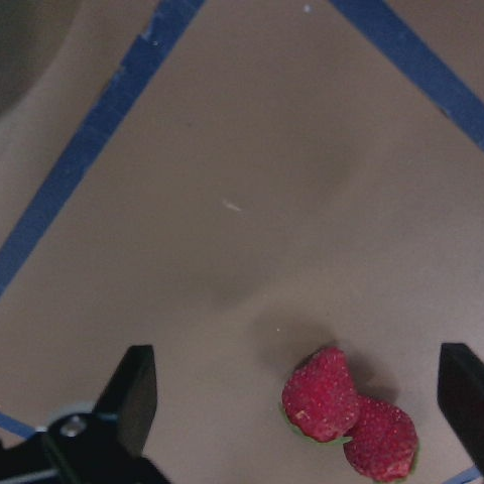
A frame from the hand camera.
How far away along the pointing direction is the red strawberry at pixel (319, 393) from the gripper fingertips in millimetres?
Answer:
18 mm.
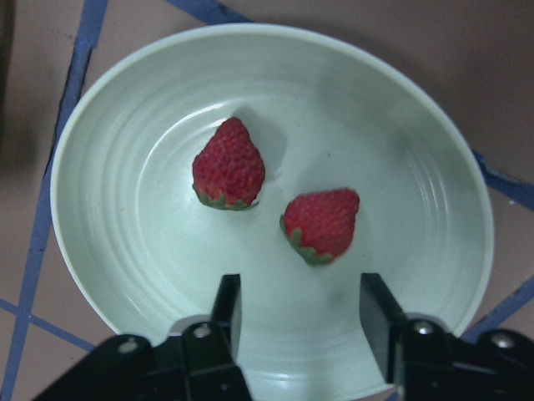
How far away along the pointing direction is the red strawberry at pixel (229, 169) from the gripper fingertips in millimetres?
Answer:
8 mm.
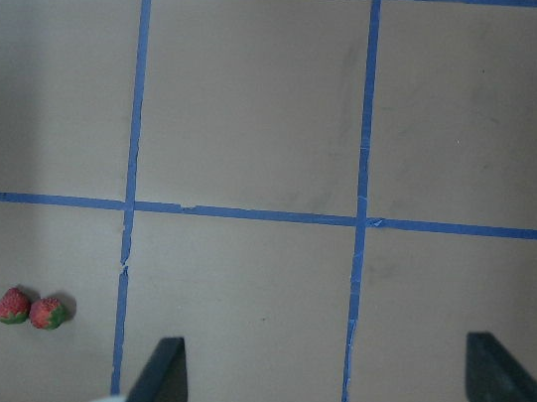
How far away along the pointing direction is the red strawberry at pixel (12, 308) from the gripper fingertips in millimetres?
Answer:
294 mm.
